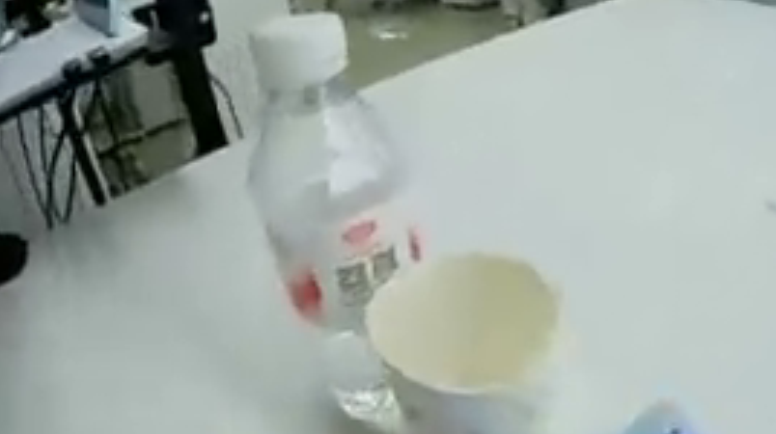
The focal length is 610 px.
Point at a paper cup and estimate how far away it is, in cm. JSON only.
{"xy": [464, 325], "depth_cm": 21.4}
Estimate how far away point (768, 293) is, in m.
0.302
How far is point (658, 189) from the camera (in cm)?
41.3
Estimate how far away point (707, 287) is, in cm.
31.6
